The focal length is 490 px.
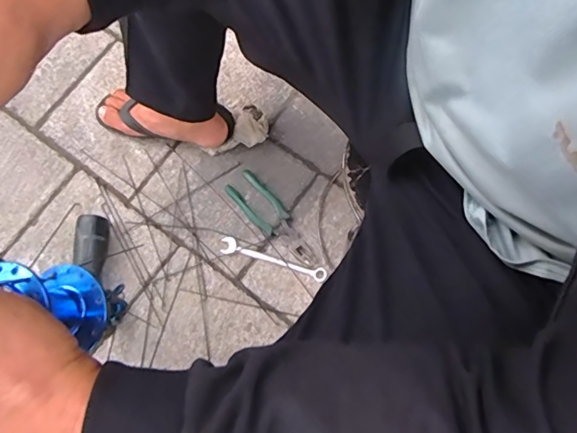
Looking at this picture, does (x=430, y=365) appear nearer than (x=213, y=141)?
Yes

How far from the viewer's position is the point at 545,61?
0.238 m

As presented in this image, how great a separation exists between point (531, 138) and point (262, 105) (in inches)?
27.95

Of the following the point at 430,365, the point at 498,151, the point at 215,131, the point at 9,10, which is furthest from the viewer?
the point at 215,131

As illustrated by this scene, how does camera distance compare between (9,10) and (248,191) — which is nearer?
(9,10)

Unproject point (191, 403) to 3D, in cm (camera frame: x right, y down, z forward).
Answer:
(-4.9, 9.4, 24.4)

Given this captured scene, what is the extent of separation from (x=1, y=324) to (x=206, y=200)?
0.662 metres

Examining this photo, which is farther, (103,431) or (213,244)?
(213,244)

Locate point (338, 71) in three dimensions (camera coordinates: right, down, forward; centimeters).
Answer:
(4.9, -14.1, 47.1)

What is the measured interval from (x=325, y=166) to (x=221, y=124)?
20.2cm

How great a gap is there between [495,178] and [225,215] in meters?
0.608

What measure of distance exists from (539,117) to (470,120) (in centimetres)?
6.8

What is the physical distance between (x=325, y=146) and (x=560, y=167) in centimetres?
66.5

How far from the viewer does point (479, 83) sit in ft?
0.957

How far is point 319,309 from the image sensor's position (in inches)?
15.10

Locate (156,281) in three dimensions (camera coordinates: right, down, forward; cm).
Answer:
(-23.0, 11.2, 84.5)

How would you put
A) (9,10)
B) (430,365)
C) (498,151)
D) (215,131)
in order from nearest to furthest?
(9,10)
(430,365)
(498,151)
(215,131)

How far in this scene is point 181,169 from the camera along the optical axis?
90.3 centimetres

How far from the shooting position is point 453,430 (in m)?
0.235

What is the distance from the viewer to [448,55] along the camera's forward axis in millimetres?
308

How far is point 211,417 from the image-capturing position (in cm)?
23.8

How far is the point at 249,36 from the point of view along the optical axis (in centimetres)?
51.5

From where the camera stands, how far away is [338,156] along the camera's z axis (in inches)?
35.23
